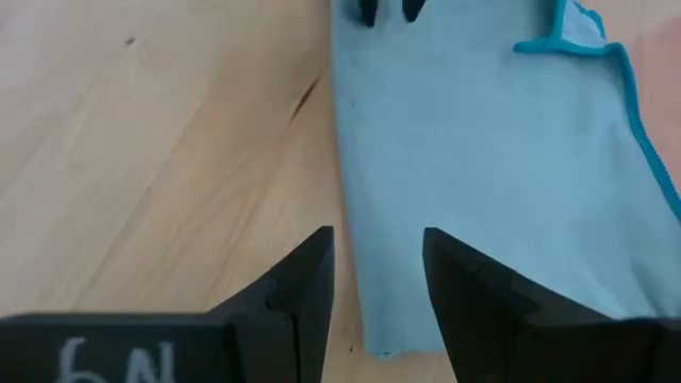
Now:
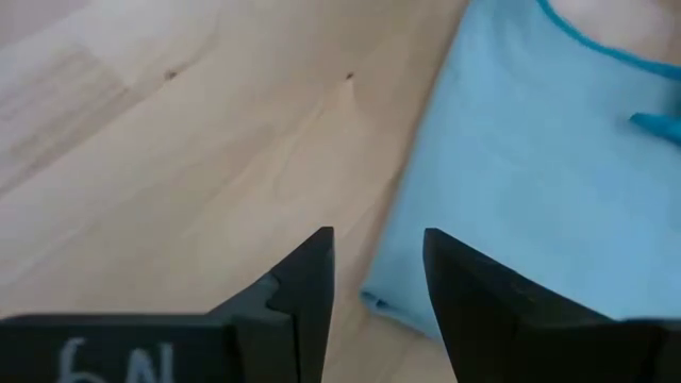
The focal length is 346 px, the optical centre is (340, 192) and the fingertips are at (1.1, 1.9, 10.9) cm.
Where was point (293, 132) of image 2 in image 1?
[80, 109]
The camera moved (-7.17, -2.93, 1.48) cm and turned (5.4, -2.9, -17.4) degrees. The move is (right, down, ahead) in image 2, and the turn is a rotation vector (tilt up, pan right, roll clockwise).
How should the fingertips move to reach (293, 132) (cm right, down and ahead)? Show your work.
Same point in image 1: (80, 109)
Lens distortion: small
Without the rotation = (80, 109) rotated by (-5.4, 2.9, 17.4) degrees = (142, 78)
Parallax in x = 142 - 293 = -151 px
Pixels from centre = 142 - 340 = -198 px
Depth = (focal length × move right - pixels from centre × move ahead) / parallax = (346 × (-7.17) - (-198) × 1.48) / (-151) = (-2480.82 - (-293.04)) / (-151) = -2187.78 / (-151) = 14.5 cm
Right of the camera = (x - centre x) × depth / focal length = (293 - 340) × 14.5 / 346 = -2.0 cm
Down from the camera = (y - centre y) × depth / focal length = (132 - 192) × 14.5 / 346 = -2.5 cm
From the fingertips = (right, down, depth) - fingertips = (-2.0, -2.5, 14.5) - (1.1, 1.9, 10.9) = (-3.1, -4.4, 3.6) cm
Between the fingers? no
